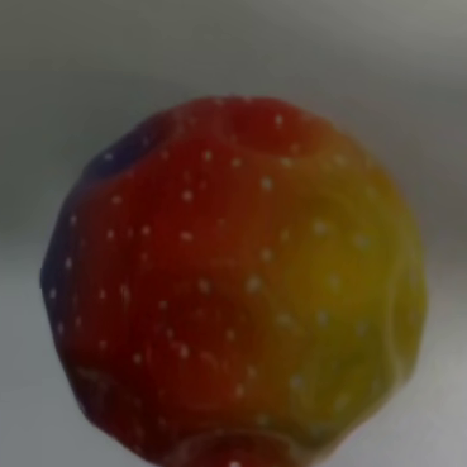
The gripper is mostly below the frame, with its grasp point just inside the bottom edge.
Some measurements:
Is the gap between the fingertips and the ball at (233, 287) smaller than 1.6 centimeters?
Nope
